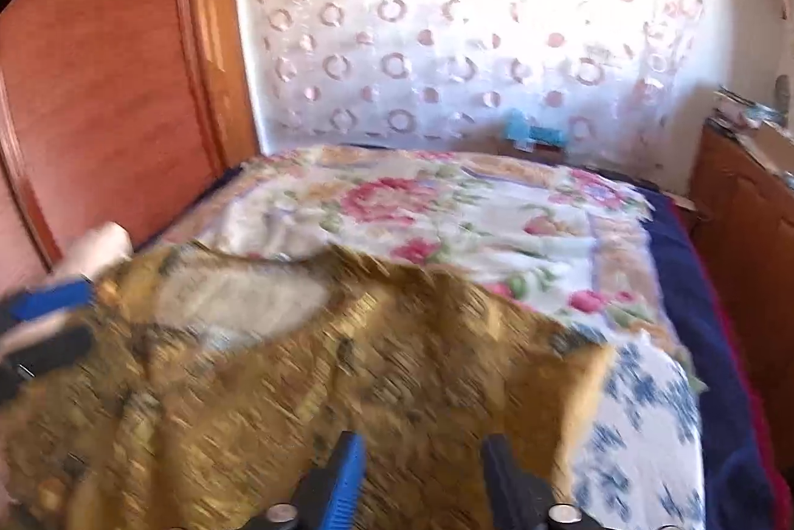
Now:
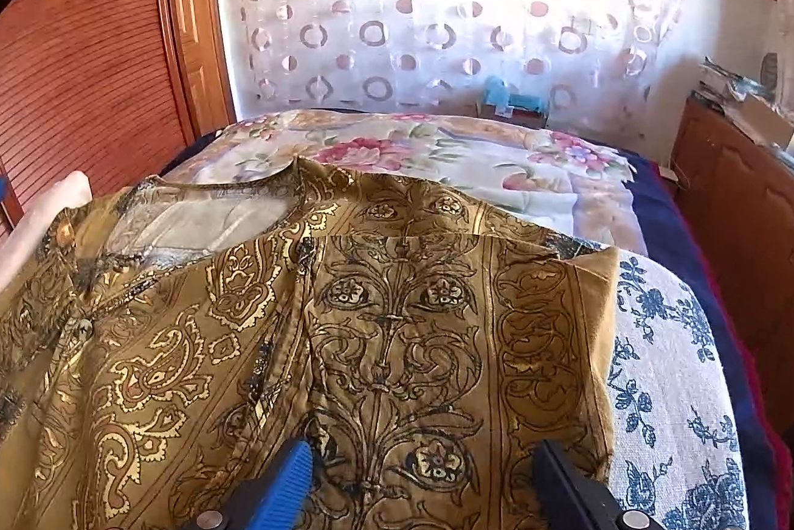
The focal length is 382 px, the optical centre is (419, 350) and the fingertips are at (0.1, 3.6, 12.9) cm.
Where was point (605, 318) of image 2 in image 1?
[597, 413]
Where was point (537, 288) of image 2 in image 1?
[542, 388]
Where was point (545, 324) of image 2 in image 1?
[546, 420]
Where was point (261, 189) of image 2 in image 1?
[300, 269]
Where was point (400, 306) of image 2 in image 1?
[428, 406]
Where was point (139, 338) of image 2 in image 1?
[206, 420]
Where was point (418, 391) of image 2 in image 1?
[439, 478]
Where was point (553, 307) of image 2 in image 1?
[553, 405]
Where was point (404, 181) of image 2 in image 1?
[433, 276]
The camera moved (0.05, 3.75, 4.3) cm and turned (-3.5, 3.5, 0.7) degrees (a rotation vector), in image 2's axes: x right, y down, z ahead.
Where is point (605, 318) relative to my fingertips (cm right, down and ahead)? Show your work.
In image 1: (597, 413)
Lens distortion: too large to triangulate
Estimated depth ≈ 15.2 cm
Right of the camera ≈ 8.1 cm
Down from the camera ≈ -1.4 cm
Offset = (right, down, depth) - fingertips = (8.1, -1.4, 15.2) - (0.1, 3.6, 12.9) = (8.0, -5.0, 2.3) cm
Would closing now pinch that exact spot? no
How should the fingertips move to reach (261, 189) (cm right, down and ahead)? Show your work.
In image 1: (300, 269)
Lens distortion: too large to triangulate
Estimated depth ≈ 25.5 cm
Right of the camera ≈ -12.1 cm
Down from the camera ≈ -12.3 cm
Offset = (right, down, depth) - fingertips = (-12.1, -12.3, 25.5) - (0.1, 3.6, 12.9) = (-12.2, -15.9, 12.6) cm
Would closing now pinch that exact spot? no
